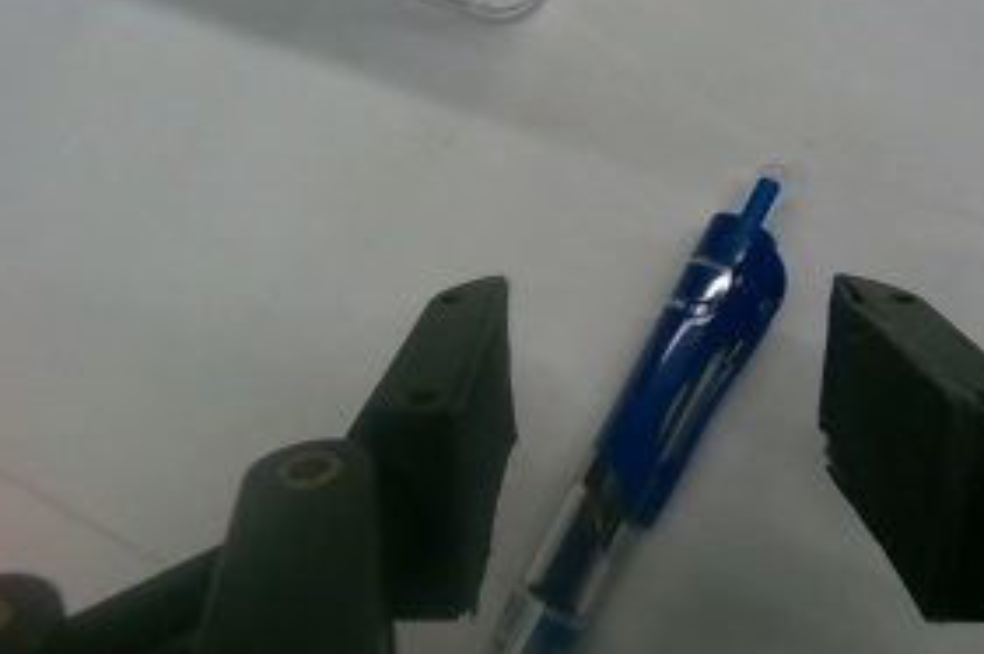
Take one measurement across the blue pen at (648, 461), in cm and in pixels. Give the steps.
True size ≈ 1.4 cm
Opposite edges: (600, 436), (677, 477)
Apparent size = √((677 - 600)² + (477 - 436)²) = 87 px
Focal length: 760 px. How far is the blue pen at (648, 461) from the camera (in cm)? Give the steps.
Distance = focal length · true size / apparent size = 760 · 1.4 / 87 = 12.2 cm
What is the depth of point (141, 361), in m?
0.138
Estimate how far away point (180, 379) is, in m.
0.137
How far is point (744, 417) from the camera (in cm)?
12.5
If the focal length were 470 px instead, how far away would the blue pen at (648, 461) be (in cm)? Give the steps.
Distance = focal length · true size / apparent size = 470 · 1.4 / 87 = 7.6 cm
